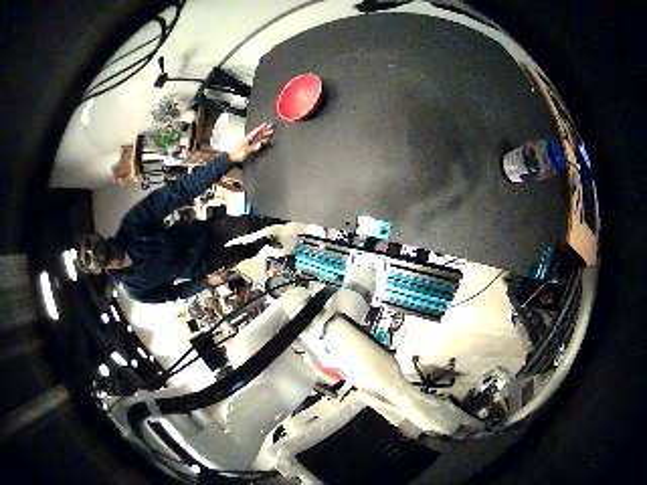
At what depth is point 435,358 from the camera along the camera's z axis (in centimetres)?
117.9

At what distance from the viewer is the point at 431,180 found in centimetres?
29.3

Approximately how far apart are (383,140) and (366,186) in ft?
0.413

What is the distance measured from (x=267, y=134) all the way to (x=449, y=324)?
75.88 inches

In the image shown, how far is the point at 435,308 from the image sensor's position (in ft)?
1.384

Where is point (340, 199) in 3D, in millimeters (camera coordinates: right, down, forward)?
(49, -112, 423)

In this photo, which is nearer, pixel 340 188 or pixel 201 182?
pixel 340 188

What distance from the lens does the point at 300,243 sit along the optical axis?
671mm

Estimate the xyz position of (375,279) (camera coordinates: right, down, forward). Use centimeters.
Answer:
(16.2, 12.6, 46.3)

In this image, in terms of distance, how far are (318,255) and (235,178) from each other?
1.723m

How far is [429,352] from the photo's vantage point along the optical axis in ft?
3.980

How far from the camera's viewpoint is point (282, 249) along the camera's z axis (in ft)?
5.810

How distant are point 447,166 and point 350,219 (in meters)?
0.275

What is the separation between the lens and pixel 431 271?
0.409m

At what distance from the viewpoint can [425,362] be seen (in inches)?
49.02

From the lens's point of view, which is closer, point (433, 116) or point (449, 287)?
point (433, 116)

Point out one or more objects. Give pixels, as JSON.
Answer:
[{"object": "red bowl", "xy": [300, 95]}]

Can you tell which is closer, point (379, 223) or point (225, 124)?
point (379, 223)
